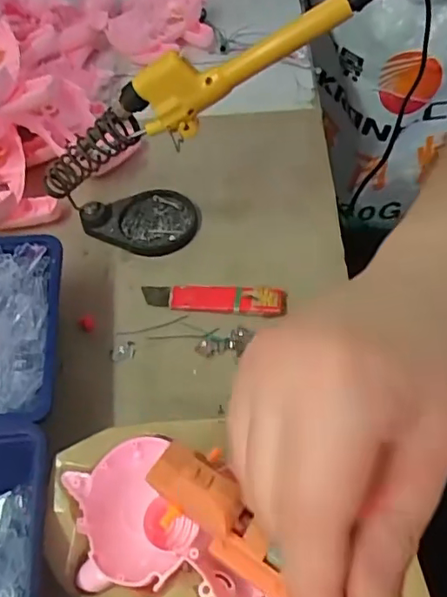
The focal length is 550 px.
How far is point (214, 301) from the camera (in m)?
0.406
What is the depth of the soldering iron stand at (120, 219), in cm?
41.9
